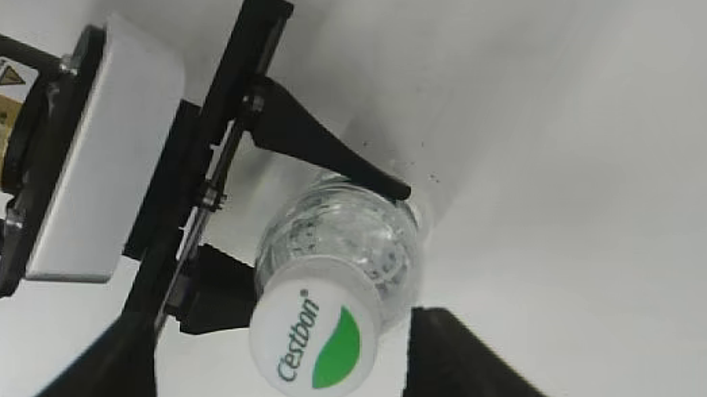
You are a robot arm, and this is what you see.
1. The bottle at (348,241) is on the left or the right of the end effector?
Right.
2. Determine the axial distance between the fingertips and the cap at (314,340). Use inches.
1.3 in.
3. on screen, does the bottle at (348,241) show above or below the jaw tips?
Above.
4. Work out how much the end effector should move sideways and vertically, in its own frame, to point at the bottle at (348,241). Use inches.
0.9 in to the right; 0.9 in down.
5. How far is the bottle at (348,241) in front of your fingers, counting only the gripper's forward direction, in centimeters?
9.7 cm.
